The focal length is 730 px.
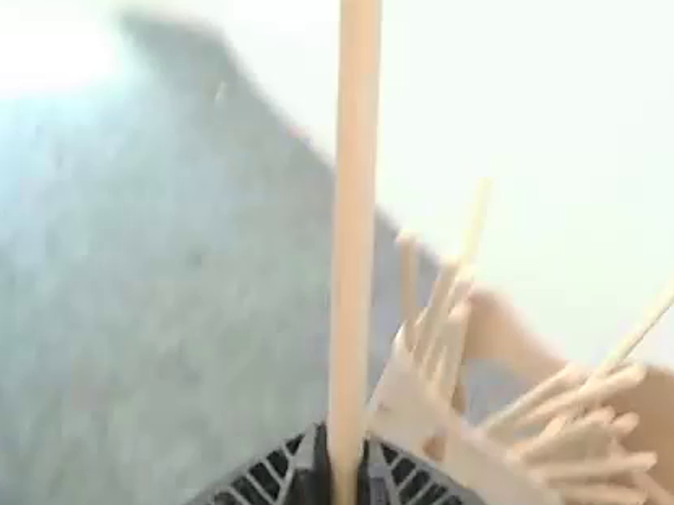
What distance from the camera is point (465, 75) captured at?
0.595 meters

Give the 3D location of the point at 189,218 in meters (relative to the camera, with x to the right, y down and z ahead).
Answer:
(-0.097, -0.022, 0.496)

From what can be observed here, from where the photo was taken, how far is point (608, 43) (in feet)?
1.662

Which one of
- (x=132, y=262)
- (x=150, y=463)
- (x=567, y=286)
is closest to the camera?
(x=150, y=463)

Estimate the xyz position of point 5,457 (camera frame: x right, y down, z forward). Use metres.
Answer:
(-0.149, 0.093, 0.339)

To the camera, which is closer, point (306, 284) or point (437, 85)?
point (306, 284)

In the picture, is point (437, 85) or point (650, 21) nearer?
point (650, 21)

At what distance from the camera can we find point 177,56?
633 mm

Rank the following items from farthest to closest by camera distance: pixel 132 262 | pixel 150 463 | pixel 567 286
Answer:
pixel 567 286 → pixel 132 262 → pixel 150 463

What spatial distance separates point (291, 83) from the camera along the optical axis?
70.3 centimetres

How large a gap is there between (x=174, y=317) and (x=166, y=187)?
0.113m

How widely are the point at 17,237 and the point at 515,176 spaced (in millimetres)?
355

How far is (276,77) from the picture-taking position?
716mm

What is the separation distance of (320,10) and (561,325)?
0.342m

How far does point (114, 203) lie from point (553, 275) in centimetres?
32.5

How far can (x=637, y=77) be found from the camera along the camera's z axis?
1.623ft

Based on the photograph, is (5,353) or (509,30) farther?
(509,30)

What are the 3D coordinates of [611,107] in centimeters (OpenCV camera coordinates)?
(19.3, -10.2, 51.2)

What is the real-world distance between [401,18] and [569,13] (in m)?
0.157

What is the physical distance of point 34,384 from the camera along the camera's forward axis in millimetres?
374

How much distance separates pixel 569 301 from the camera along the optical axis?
1.839 ft

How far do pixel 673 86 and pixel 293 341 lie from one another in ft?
0.984

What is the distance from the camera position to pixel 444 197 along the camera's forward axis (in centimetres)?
63.0
